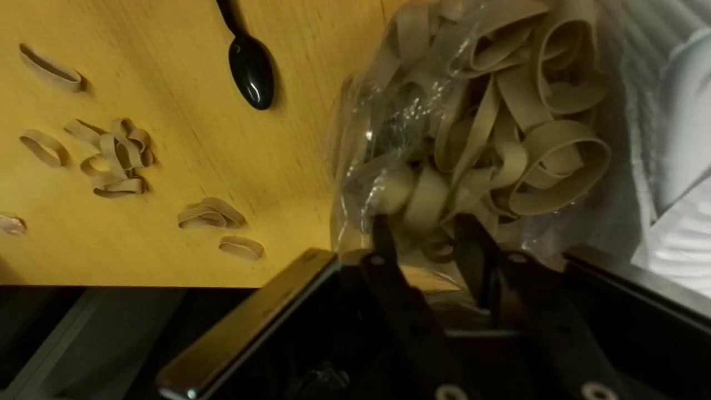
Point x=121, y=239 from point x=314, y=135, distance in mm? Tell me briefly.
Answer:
I'd say 354 millimetres.
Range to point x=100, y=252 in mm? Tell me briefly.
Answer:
588 millimetres.
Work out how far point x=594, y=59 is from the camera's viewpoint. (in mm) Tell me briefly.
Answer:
About 155 millimetres.
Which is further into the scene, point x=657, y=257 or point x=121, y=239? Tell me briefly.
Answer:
That's point x=121, y=239.
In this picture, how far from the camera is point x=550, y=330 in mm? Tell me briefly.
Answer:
The depth is 95 millimetres.
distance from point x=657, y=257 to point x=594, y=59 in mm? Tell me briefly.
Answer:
Close to 82 millimetres.
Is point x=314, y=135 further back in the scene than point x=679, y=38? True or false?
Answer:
True
